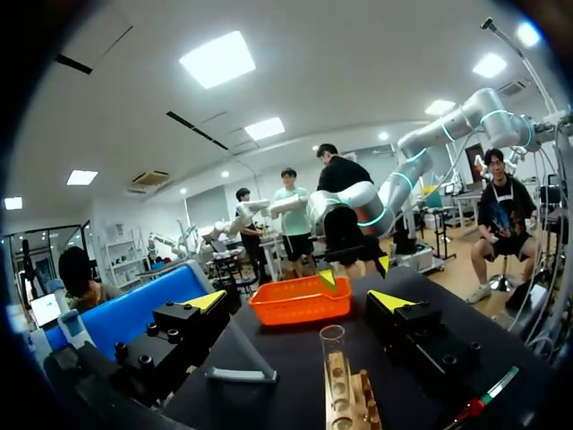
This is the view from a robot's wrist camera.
Input: What depth would a depth sensor at the camera report for pixel x=315, y=177?
Output: approx. 5.23m
Input: which one is more distant pixel x=311, y=130 or pixel x=165, y=158
Output: pixel x=311, y=130
Input: does pixel x=351, y=306 sit closer to the lens than pixel x=250, y=167 does
True or false?
Output: true
